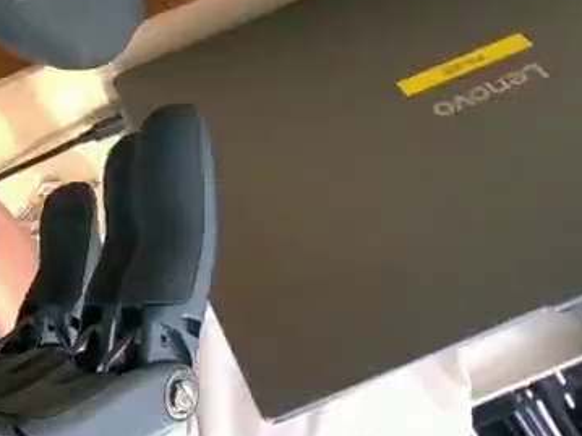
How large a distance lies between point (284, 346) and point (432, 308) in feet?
0.214

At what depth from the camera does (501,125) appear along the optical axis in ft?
1.256

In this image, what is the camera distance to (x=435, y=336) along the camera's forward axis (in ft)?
1.035

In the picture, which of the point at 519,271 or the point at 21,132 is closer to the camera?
the point at 519,271

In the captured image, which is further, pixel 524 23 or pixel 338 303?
pixel 524 23

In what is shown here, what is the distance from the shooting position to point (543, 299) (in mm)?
321

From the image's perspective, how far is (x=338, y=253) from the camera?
1.135ft

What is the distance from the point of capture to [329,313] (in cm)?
32.6

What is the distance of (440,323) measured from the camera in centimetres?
31.9

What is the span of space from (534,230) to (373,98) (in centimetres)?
11.5

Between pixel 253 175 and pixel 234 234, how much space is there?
4.0 cm

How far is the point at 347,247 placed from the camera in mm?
348

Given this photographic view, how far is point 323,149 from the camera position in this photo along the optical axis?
38.8 centimetres

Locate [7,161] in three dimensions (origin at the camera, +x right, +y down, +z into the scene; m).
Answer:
(-0.201, -0.041, 0.474)

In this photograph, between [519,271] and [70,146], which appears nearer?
[519,271]

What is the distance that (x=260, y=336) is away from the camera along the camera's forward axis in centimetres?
32.2

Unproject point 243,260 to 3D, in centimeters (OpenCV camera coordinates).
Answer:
(-2.4, 2.1, 34.9)

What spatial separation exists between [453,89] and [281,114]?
9.1cm

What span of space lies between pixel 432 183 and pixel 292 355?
0.114m

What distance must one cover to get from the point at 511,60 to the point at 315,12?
0.122m

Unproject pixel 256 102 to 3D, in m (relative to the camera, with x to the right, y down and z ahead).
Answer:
(-0.021, -0.067, 0.417)
